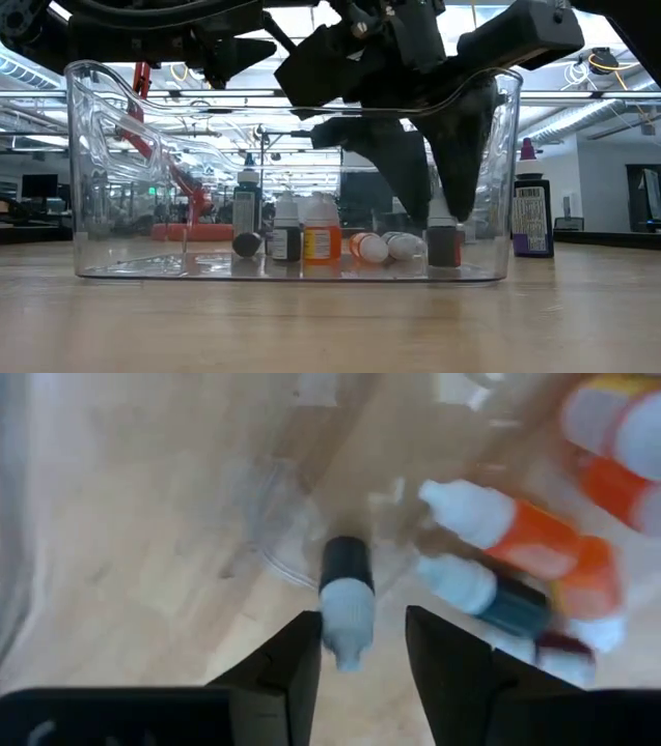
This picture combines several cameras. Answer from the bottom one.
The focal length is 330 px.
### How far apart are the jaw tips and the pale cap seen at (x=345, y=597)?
Approximately 14 millimetres.

